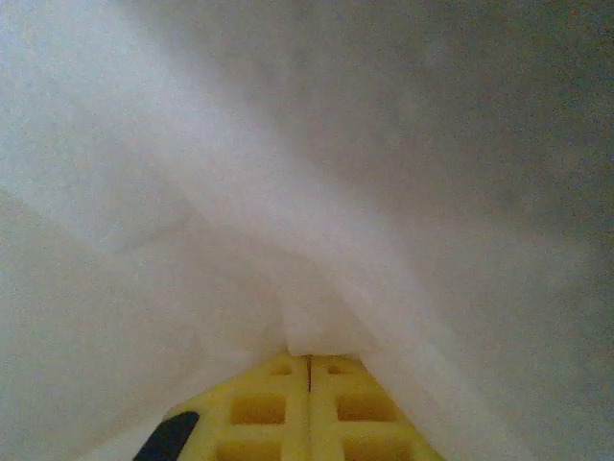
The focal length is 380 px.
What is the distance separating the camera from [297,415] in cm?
6.3

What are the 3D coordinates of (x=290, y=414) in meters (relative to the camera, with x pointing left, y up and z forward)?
(0.004, -0.032, 0.064)

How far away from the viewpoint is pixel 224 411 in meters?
0.065

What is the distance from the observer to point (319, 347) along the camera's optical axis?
0.300 feet

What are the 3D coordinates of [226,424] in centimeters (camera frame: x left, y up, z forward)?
(1.4, -3.3, 6.2)

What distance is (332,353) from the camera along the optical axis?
9.0cm

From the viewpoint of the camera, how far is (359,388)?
0.234 ft

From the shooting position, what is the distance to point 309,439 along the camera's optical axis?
0.058m

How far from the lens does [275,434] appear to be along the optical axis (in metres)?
0.058

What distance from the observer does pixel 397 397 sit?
6.9 centimetres

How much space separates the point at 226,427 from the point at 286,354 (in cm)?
3.3

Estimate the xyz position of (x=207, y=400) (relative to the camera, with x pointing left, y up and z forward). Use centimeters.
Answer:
(1.9, -3.1, 6.8)

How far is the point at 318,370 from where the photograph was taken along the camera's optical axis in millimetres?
79
